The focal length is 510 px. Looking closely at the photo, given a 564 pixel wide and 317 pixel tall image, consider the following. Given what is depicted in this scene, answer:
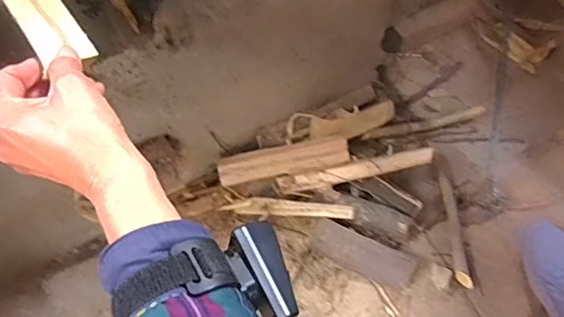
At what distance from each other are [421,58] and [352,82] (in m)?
0.197

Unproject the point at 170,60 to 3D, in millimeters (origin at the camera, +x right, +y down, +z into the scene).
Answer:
(-127, -113, 595)

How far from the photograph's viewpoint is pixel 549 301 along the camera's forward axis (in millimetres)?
720

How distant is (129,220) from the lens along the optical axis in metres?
0.308

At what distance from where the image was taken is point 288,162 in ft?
2.545

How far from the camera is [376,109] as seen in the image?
85.0 centimetres

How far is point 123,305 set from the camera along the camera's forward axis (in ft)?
0.919

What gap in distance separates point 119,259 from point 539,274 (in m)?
0.656

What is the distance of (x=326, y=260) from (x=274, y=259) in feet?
1.523

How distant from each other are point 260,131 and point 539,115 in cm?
49.3

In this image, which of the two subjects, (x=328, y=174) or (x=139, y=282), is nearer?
(x=139, y=282)

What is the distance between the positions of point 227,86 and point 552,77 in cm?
60.7

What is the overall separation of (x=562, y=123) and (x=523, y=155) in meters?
0.089

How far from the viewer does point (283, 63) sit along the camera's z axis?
70.7cm

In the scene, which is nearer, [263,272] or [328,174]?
[263,272]

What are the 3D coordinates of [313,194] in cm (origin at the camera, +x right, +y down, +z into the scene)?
(4.8, 5.5, 77.9)

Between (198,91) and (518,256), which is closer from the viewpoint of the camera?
(198,91)

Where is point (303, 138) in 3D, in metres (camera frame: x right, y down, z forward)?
(0.036, -0.031, 0.819)

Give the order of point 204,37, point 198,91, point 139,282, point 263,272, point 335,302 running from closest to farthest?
point 139,282 < point 263,272 < point 204,37 < point 198,91 < point 335,302

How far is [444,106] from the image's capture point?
89.2 cm

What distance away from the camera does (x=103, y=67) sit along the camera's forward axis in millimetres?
562

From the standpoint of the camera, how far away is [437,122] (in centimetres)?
86.0

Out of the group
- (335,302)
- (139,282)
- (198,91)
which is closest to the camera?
(139,282)
